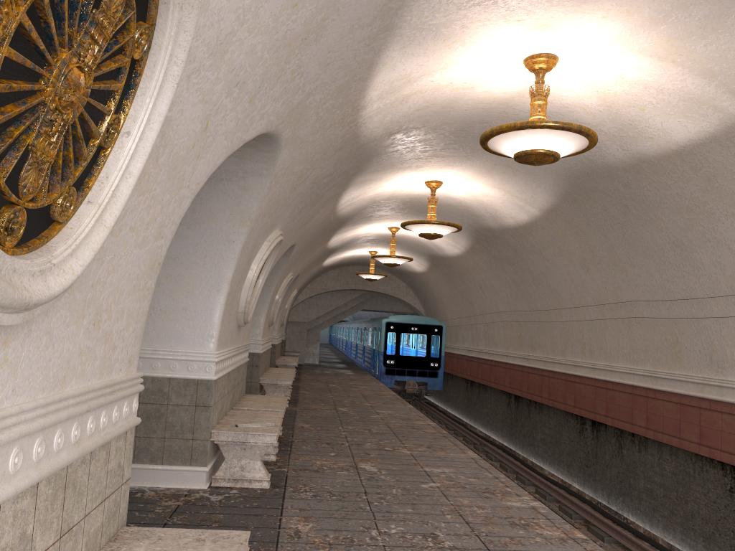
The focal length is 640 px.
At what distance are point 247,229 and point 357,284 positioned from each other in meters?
19.0

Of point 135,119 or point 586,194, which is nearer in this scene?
point 135,119

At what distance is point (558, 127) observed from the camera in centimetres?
512

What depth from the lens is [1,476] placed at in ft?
5.77

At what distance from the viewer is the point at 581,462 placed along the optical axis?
11003 mm

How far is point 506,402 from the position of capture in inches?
600

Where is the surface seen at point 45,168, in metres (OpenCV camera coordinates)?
(-0.83, -0.28, 1.64)

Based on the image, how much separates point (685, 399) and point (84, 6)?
8239 millimetres

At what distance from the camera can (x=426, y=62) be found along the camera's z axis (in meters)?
5.31

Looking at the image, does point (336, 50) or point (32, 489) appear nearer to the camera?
point (32, 489)

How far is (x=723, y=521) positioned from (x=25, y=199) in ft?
26.5

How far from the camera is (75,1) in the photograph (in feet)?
4.93

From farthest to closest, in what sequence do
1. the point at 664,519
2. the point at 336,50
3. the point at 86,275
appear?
1. the point at 664,519
2. the point at 336,50
3. the point at 86,275

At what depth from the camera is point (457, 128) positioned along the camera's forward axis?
7.61m

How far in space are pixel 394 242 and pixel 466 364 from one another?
216 inches

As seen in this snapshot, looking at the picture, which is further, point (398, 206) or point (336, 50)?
point (398, 206)

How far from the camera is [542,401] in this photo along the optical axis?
41.6 ft

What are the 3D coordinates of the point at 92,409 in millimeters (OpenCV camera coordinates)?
(-1051, 511, 2431)

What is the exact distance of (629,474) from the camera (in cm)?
936

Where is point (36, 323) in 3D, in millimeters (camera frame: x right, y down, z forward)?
(-982, 144, 1890)

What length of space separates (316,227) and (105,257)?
8679 mm

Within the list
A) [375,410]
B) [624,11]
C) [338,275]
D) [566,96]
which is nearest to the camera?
[624,11]

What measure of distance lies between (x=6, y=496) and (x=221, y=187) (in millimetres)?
3845
